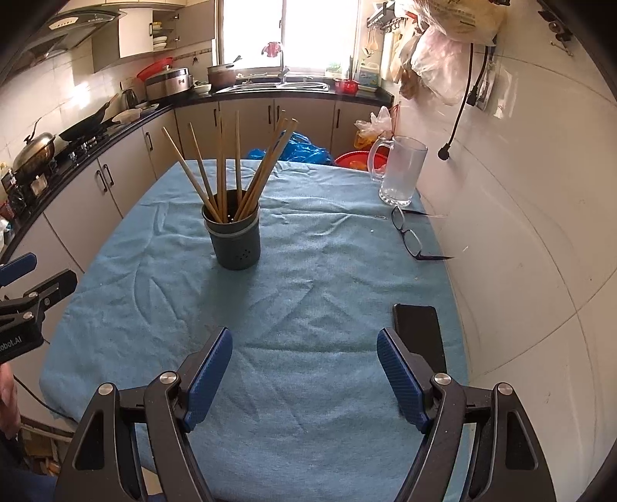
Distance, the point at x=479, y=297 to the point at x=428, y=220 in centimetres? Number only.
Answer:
21.4
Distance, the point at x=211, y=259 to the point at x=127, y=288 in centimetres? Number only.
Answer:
16.6
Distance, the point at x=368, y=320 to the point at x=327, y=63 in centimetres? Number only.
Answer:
192.8
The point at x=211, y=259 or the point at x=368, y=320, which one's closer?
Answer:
point at x=368, y=320
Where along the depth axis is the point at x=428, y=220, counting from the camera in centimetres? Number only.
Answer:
47.8
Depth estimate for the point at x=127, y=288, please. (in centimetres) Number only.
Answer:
32.4
